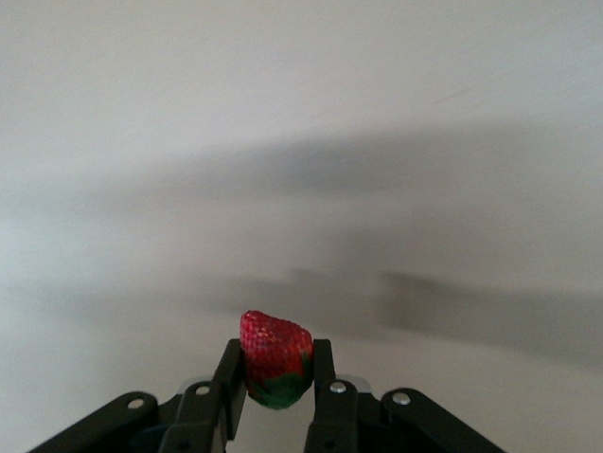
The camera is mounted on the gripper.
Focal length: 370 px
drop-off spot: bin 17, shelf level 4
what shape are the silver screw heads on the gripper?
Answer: they're round.
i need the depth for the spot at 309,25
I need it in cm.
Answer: 18.9 centimetres
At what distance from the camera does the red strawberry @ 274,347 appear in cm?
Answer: 13.7 centimetres
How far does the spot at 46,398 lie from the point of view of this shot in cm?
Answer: 42.8 centimetres
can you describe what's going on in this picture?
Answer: a black two-fingered gripper is holding a red strawberry with its green leafy end pointing down. behind it is a plain, pale greyish surface with soft, blurry shadows across it.
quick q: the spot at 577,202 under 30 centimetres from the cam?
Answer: yes
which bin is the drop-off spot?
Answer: the drop-off spot is bin 17.
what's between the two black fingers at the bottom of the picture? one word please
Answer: strawberry
